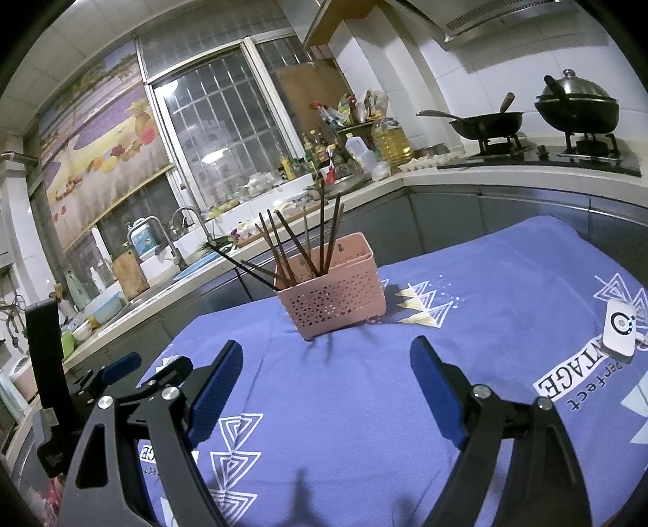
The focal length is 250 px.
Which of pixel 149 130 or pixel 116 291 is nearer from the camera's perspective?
pixel 149 130

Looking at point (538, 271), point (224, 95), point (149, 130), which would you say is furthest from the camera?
point (224, 95)

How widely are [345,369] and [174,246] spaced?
44.50 inches

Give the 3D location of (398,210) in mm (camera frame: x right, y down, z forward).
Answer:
(302, -280, 985)

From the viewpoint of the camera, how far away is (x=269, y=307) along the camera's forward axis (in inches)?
23.41

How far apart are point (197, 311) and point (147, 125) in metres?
1.222

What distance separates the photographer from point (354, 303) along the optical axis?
0.390 meters

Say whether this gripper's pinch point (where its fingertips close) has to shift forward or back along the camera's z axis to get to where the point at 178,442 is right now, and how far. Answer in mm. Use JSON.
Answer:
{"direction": "back", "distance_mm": 78}

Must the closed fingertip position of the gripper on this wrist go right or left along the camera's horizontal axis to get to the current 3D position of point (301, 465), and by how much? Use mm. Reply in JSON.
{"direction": "left", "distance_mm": 28}

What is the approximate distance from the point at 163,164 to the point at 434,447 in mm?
1639

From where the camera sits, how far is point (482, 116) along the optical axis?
1.818 ft

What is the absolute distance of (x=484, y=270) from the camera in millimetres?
383

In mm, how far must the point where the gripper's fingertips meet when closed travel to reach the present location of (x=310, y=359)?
259

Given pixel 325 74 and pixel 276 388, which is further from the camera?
pixel 325 74

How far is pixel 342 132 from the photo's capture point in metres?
1.173

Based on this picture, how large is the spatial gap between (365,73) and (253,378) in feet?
5.009

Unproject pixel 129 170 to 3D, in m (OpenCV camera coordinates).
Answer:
(-1.181, -0.643, 1.040)

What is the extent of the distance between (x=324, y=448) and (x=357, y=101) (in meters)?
1.517

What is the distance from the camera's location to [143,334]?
0.784 meters

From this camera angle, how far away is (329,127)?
1.229 meters

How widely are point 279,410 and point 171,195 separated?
1411mm

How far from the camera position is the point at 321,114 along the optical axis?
3.842 feet

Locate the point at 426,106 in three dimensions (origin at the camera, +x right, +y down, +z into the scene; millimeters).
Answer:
(532, -906, 1015)

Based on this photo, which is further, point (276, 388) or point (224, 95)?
point (224, 95)

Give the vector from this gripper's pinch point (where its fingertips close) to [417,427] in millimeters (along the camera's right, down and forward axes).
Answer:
(93, 119, 82)

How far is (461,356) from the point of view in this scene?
263mm

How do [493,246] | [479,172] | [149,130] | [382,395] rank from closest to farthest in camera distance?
[382,395], [493,246], [479,172], [149,130]
